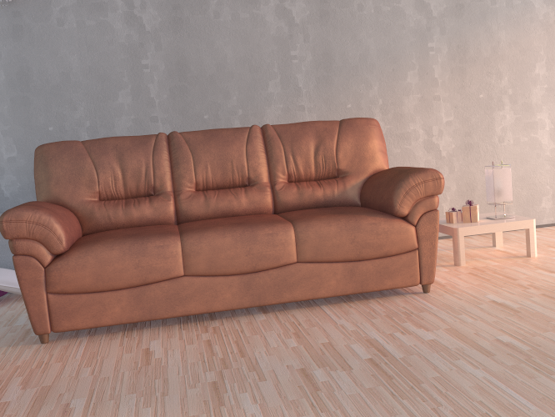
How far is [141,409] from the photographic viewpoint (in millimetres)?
2520

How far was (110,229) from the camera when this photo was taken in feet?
13.6

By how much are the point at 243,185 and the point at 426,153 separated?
1.83 meters

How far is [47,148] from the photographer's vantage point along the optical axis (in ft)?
14.0

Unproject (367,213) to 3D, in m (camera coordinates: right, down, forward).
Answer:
(0.47, 0.03, 3.82)

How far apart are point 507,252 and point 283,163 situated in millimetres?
1652

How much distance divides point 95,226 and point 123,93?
4.61ft

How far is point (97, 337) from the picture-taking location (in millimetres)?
3593

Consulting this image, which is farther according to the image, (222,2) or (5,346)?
(222,2)

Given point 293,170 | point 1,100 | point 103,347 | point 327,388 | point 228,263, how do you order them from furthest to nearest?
point 1,100 > point 293,170 > point 228,263 > point 103,347 > point 327,388

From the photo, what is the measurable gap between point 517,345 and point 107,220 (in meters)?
2.32

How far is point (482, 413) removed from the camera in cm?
218

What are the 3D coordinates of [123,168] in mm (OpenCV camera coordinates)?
(-864, -227, 4235)

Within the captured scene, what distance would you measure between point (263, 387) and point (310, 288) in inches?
45.0

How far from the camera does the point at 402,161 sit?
555 centimetres

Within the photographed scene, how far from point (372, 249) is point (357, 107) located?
1.99m

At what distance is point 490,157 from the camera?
5660 millimetres

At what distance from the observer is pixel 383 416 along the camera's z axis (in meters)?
2.24

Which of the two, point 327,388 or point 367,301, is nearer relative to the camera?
point 327,388

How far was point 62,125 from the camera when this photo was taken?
5.16 m

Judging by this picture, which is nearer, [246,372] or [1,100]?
[246,372]

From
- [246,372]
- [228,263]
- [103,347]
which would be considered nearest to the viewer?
[246,372]

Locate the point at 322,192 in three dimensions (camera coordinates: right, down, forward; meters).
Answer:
(0.26, -0.09, 4.30)
